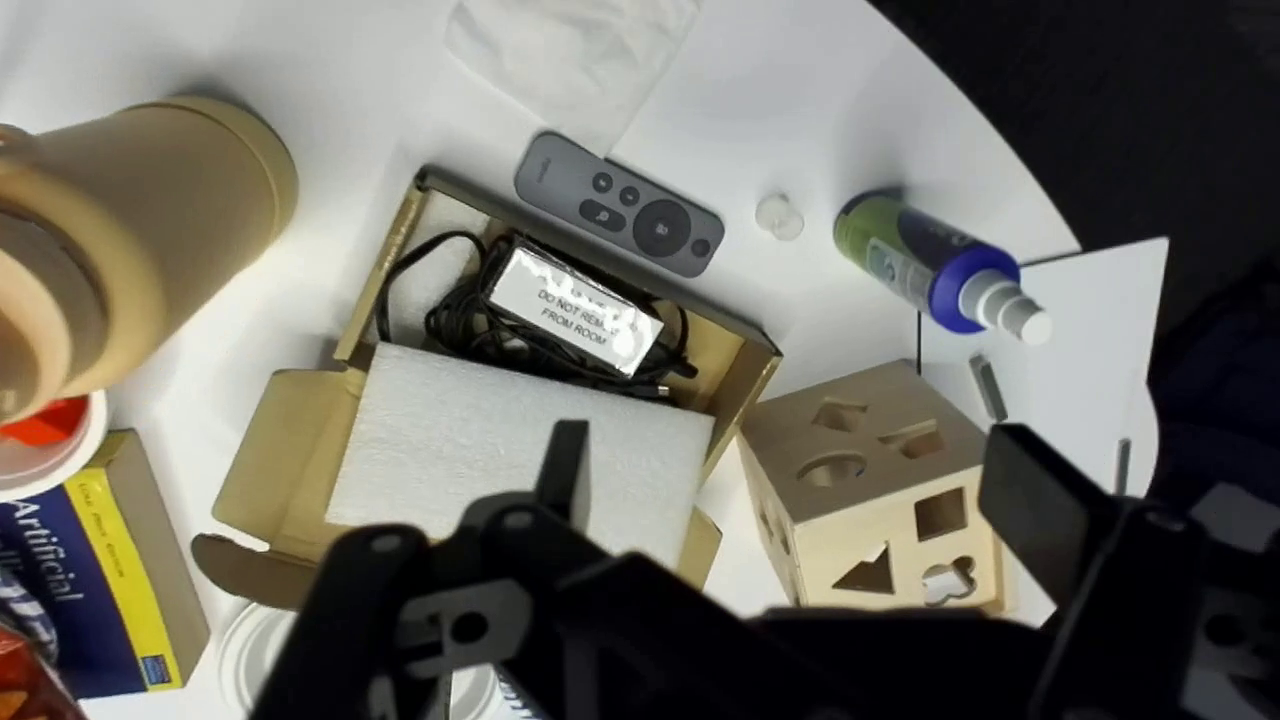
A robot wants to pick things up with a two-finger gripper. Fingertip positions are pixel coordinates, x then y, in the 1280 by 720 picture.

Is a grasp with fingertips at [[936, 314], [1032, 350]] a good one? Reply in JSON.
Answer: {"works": true}

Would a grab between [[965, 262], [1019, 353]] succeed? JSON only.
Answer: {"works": true}

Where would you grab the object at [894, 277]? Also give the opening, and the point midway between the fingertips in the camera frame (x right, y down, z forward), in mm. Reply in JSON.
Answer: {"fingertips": [[983, 365], [997, 243]], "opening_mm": 67, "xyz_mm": [175, -28, 372]}

